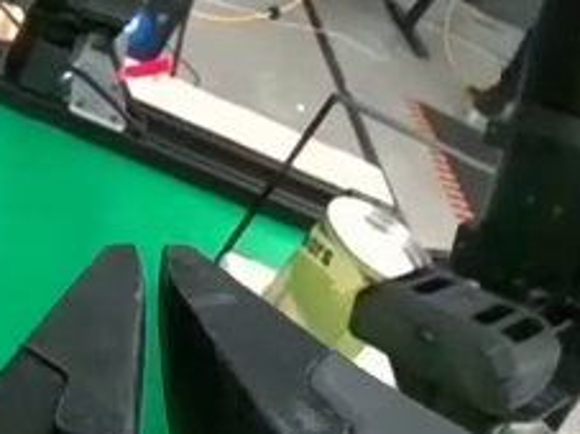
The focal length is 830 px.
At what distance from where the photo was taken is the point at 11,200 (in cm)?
56.2

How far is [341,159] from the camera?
91.1 cm

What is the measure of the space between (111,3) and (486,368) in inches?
17.10

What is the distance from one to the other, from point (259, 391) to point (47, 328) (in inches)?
0.87

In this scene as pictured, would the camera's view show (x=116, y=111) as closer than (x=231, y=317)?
No

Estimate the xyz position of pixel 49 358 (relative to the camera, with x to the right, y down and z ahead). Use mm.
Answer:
(-21, 13, 72)

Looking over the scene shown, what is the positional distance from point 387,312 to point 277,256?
16.34 inches

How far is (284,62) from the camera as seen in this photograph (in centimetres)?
347.7

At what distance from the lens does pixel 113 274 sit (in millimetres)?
93

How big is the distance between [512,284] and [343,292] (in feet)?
0.518

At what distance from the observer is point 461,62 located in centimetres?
486.2

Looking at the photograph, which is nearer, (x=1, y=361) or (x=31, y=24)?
(x=1, y=361)

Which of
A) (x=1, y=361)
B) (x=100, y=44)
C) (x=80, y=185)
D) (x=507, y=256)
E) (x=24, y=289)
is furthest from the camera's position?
(x=100, y=44)

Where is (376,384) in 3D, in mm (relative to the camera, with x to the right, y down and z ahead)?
(7, 14, 75)

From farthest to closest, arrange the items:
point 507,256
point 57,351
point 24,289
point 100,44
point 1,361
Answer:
point 100,44 → point 24,289 → point 1,361 → point 507,256 → point 57,351

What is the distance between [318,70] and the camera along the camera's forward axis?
3.611 m

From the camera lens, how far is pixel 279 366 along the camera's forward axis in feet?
0.247

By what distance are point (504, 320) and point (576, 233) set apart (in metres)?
0.049

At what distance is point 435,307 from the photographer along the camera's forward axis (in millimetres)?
284

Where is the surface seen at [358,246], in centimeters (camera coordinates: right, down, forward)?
(3.5, 1.5, 47.6)

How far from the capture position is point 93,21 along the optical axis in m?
0.622

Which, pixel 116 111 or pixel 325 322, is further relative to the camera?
pixel 116 111

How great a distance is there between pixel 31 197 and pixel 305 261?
21.4 cm
